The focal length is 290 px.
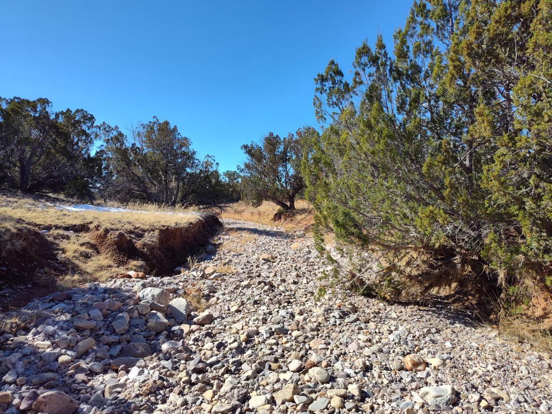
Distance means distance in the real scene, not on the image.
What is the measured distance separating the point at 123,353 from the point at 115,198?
14973 mm

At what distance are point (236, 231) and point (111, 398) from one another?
414 inches

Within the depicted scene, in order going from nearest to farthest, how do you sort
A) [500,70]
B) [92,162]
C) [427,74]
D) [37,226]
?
[500,70] → [427,74] → [37,226] → [92,162]

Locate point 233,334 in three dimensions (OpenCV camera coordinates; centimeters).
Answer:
(-64, 191, 429)

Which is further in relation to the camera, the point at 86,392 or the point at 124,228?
the point at 124,228

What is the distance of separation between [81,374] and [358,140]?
5.13 metres

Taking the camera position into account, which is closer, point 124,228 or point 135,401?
point 135,401

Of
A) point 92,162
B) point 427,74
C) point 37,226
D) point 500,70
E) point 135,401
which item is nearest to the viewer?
point 135,401

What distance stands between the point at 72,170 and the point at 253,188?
984 centimetres

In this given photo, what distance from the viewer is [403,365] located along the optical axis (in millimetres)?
3365

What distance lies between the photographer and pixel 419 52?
204 inches

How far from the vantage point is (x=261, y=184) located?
18.0 m

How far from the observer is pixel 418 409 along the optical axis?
266 cm

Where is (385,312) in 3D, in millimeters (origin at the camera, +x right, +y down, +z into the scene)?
(1870, 1805, 4887)

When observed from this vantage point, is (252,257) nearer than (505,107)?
No

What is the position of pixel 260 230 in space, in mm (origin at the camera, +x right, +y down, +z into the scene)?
(-757, 1175, 14375)

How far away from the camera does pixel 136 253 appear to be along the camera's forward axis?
7.68 m

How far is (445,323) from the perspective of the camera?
446 cm

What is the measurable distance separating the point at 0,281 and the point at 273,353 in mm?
5057

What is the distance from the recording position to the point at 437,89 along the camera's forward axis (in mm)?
4578

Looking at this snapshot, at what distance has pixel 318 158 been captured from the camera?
539cm

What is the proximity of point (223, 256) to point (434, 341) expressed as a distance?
6.48 meters

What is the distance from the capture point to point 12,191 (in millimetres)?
12758
